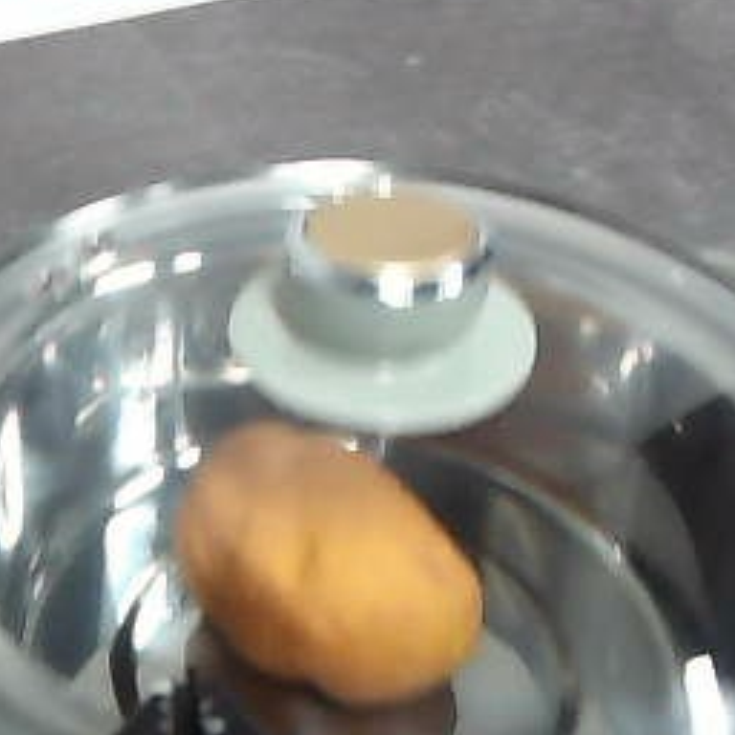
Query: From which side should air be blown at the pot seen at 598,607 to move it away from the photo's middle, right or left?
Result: left
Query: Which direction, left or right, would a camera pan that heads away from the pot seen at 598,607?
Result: left
